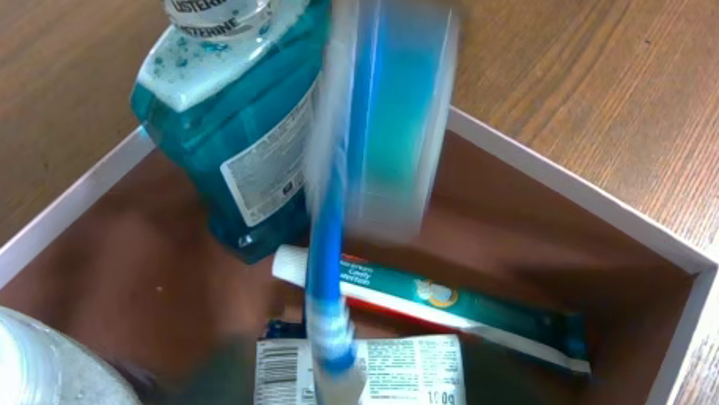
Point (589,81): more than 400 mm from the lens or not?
Nope
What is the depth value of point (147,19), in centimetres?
~34.0 cm
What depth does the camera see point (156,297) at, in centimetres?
~25.0 cm
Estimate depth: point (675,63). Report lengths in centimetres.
~31.4 cm
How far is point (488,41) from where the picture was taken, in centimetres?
~32.5 cm
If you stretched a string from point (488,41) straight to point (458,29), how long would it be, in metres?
~0.021 m
